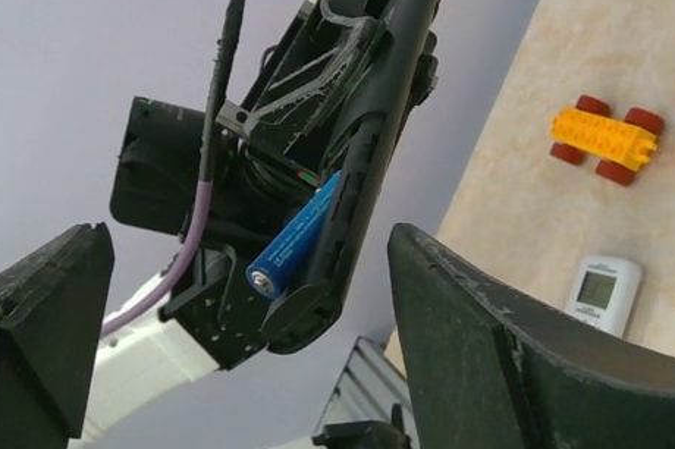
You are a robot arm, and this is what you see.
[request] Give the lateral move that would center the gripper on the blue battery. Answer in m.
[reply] Should be 0.007 meters right.
